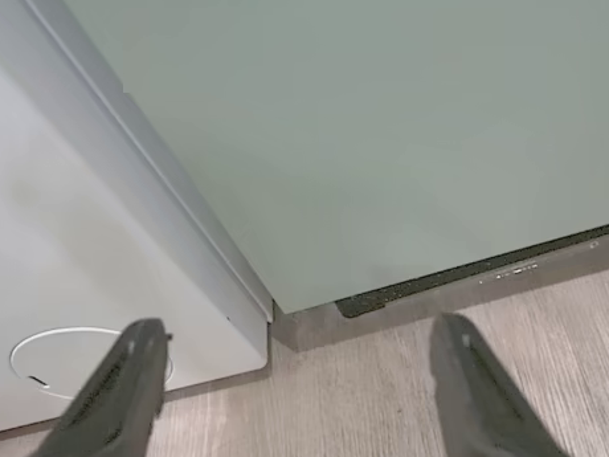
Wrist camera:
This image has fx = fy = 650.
Operator: The spot at pixel (551,379) and the spot at pixel (384,138): distance? Give it in cm.
Robot: ~22.2 cm.
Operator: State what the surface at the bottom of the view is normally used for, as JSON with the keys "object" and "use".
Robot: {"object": "floor", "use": "walking on and standing furniture or appliances on"}
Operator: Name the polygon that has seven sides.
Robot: Heptagon
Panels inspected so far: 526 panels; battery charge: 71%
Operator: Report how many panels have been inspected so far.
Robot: 526 panels
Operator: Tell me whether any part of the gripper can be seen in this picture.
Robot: Yes, it can.
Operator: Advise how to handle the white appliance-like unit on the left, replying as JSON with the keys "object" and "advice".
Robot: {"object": "white appliance-like unit", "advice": "Leave it standing in place and touch its smooth surface only gently, to avoid scratches."}
Operator: What's farther from the viewpoint: the spot at pixel (86,409) or the spot at pixel (103,82)?
Robot: The spot at pixel (103,82).
